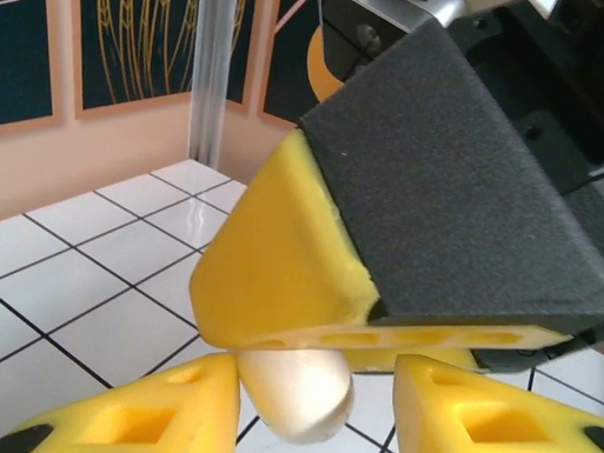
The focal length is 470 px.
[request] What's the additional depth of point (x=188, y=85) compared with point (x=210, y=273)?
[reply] Around 0.681 m
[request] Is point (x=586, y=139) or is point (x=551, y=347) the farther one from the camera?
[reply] Point (x=551, y=347)
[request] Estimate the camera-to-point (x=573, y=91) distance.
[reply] Around 0.081 m
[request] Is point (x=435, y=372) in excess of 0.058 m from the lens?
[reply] Yes
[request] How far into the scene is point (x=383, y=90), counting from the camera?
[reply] Around 0.075 m
